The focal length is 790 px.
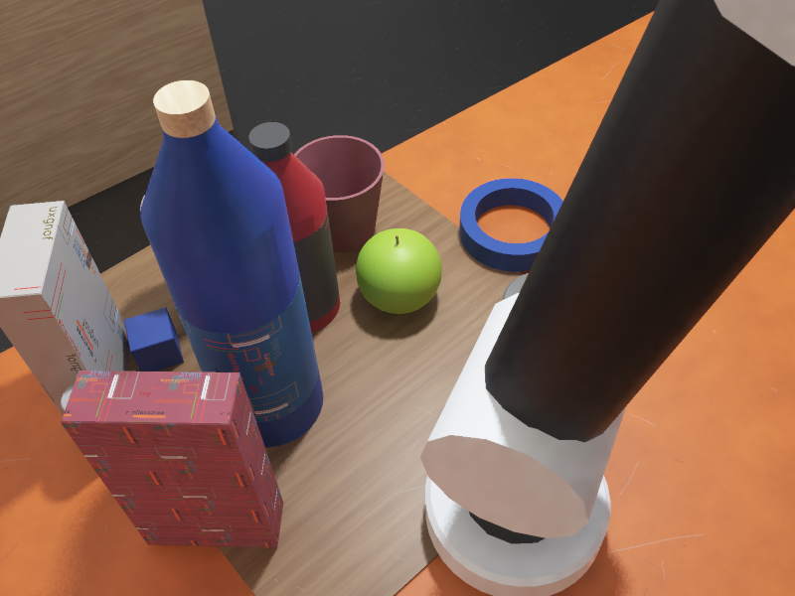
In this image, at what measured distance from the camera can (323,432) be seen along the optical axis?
0.649m

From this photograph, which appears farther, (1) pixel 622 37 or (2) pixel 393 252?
(1) pixel 622 37

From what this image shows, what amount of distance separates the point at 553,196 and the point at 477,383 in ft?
1.228

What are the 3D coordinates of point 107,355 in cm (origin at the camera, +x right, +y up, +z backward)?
(-23.7, -4.7, -64.7)

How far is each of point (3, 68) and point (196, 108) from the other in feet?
5.080

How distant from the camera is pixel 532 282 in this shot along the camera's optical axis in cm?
37.7

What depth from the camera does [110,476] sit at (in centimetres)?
50.5

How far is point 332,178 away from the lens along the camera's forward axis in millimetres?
785

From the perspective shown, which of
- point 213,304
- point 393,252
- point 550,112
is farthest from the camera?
point 550,112

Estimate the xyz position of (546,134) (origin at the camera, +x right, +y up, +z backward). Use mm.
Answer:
(165, 182, -881)

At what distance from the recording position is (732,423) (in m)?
0.645

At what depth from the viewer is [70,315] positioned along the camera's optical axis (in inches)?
22.60

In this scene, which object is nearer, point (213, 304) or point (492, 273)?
point (213, 304)

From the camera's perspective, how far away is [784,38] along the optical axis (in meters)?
0.203

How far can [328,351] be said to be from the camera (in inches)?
27.59

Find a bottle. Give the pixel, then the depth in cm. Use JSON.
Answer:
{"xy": [232, 262], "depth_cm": 47.2}

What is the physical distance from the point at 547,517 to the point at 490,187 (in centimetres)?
41.0

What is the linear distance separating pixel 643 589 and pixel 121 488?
0.368 meters
